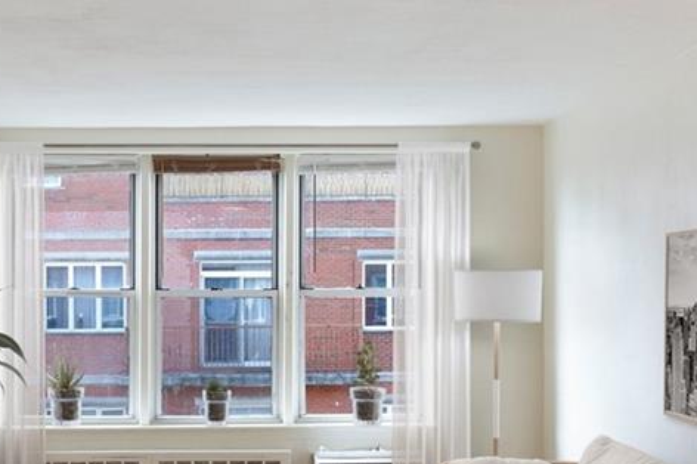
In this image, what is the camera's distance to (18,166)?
5.57 meters

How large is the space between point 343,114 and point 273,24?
6.06 ft

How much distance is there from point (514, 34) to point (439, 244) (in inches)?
85.1

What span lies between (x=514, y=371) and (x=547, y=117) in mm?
1507

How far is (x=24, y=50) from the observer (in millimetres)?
3832

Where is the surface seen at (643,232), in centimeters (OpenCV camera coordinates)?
(132, 2, 461)

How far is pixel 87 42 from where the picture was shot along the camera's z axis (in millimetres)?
3738

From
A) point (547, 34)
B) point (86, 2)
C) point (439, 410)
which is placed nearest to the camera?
point (86, 2)

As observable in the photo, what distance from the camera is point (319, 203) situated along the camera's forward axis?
237 inches

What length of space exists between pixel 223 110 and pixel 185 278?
1234 millimetres

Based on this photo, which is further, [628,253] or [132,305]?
[132,305]

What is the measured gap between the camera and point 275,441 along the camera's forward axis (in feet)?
18.8

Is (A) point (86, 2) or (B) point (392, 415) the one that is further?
(B) point (392, 415)

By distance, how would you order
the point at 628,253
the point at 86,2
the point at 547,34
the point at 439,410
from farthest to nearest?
the point at 439,410 > the point at 628,253 > the point at 547,34 > the point at 86,2

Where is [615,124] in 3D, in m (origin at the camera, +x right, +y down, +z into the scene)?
(1.28, -0.51, 4.96)

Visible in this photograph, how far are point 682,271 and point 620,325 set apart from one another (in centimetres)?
71

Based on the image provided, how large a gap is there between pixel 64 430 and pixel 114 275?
1.01 m

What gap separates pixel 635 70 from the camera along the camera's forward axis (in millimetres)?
4598

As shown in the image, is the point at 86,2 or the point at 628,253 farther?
the point at 628,253

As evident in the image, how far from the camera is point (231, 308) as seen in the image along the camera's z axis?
19.5 feet

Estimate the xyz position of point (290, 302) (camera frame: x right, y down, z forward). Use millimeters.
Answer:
(-366, 436, 5922)

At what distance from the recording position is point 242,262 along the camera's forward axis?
5968 mm

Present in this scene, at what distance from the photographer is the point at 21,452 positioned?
538 centimetres
